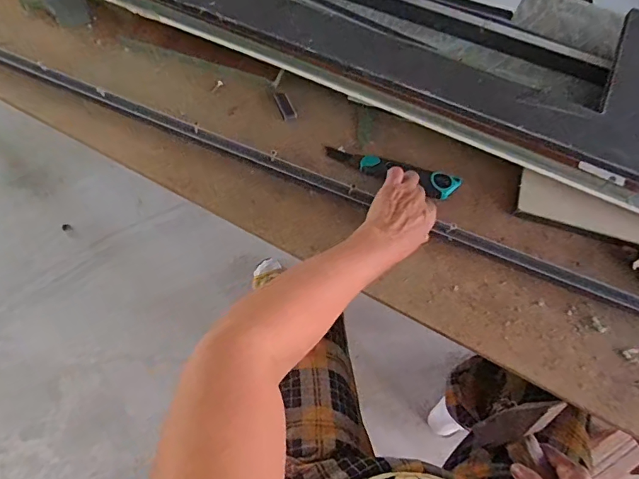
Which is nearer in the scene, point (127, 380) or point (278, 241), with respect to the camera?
point (278, 241)

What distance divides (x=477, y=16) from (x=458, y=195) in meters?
0.263

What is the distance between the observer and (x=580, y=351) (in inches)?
21.28

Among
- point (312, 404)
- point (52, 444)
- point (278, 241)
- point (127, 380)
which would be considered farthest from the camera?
point (127, 380)

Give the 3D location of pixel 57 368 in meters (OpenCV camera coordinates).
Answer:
(-0.615, 0.303, 1.057)

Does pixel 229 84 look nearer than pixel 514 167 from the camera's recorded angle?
No

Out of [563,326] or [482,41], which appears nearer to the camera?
[563,326]

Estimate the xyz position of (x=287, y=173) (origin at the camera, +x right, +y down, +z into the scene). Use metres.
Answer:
(-0.044, -0.092, 0.620)

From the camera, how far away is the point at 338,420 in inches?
21.34

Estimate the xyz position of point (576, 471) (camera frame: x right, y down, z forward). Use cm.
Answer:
(26.9, 24.3, 47.2)

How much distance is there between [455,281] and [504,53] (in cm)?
35.5

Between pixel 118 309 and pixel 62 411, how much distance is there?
0.253m

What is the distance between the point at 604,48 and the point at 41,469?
4.301 ft

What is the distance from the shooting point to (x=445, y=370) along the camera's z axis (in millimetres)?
1034

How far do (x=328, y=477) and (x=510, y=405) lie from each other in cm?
21.8

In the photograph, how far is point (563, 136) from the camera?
59.3cm

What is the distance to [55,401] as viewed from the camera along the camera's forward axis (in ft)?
3.292

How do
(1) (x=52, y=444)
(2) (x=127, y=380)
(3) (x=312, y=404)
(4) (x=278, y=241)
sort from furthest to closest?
(2) (x=127, y=380) → (1) (x=52, y=444) → (4) (x=278, y=241) → (3) (x=312, y=404)

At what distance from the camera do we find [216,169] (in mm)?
624

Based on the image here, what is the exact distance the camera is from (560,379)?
524mm

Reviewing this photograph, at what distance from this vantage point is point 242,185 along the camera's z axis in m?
0.619

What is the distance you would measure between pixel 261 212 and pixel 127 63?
1.051ft

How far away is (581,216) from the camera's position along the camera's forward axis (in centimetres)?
60.4
